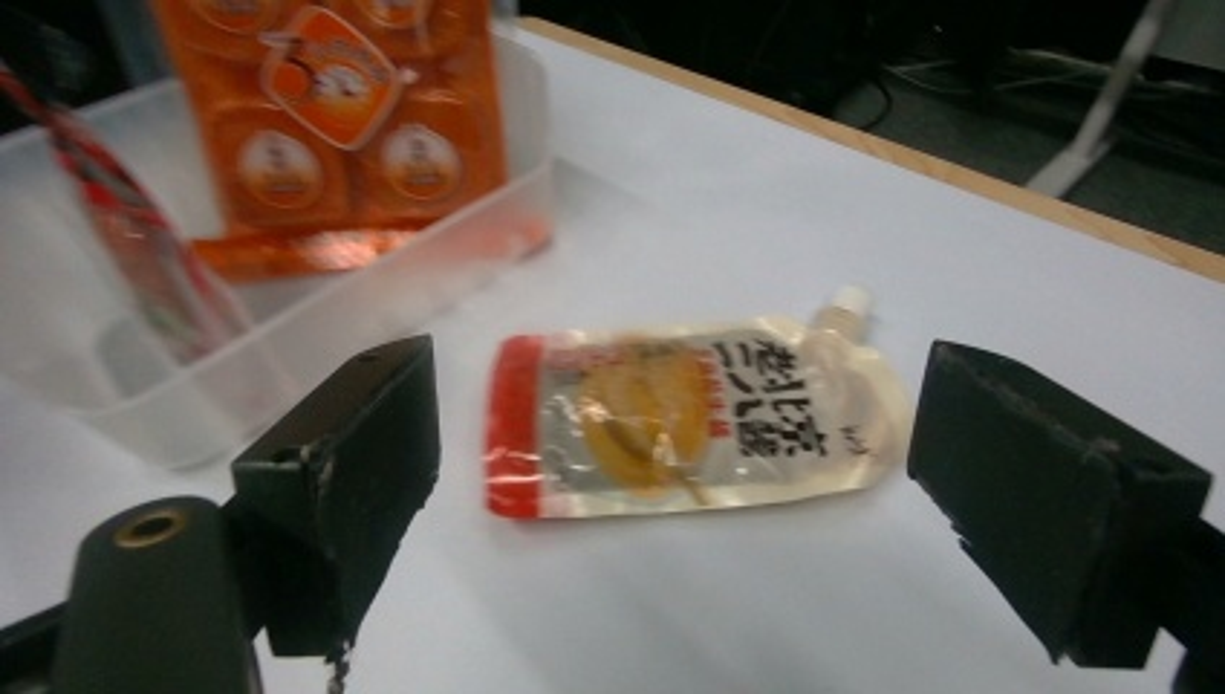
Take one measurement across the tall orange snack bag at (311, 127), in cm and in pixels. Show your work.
Actual size ≈ 14.0 cm
Opposite edges: (204, 140), (497, 107)
Size in the image = sqrt((497 - 204)^2 + (140 - 107)^2) = 295 px
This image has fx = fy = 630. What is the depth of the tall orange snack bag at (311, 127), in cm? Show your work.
Depth = focal length * actual size / size in the image = 630 * 14.0 / 295 = 29.9 cm
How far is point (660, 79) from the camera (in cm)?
46.7
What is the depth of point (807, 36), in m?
1.417
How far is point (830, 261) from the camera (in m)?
0.317
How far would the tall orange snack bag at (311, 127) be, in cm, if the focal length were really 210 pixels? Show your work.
Depth = focal length * actual size / size in the image = 210 * 14.0 / 295 = 10.0 cm
